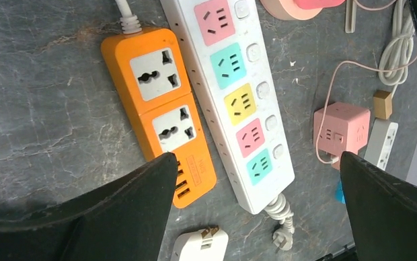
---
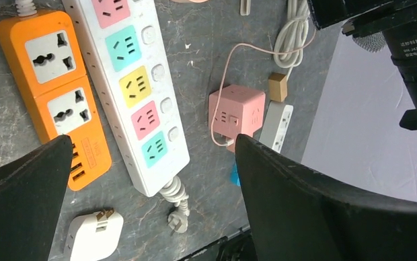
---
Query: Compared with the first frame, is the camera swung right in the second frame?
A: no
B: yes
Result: B: yes
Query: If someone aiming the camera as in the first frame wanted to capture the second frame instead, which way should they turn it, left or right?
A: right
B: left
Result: A: right
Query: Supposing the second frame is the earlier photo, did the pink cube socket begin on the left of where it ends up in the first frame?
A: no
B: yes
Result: B: yes
